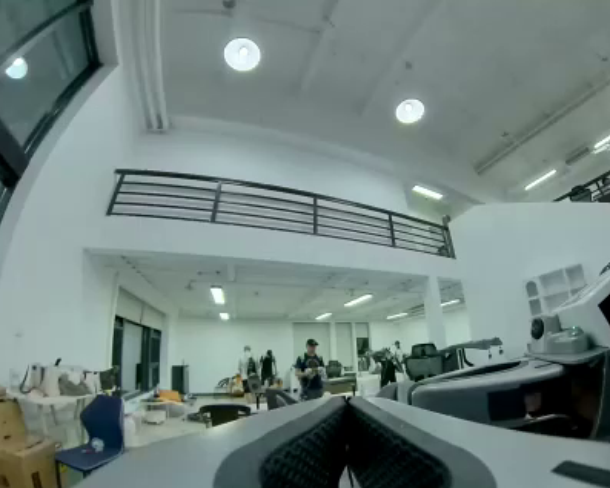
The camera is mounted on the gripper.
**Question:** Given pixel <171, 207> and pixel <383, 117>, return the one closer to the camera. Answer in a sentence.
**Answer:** Pixel <171, 207> is closer to the camera.

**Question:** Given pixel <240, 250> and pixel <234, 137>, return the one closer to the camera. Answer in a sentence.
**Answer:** Pixel <240, 250> is closer to the camera.

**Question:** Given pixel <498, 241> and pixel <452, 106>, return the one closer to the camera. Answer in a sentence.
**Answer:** Pixel <498, 241> is closer to the camera.

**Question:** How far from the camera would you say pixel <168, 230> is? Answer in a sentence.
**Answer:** That's 10.2 ft.

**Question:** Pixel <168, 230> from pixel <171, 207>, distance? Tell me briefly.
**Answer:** About 1.6 ft, straight-line.

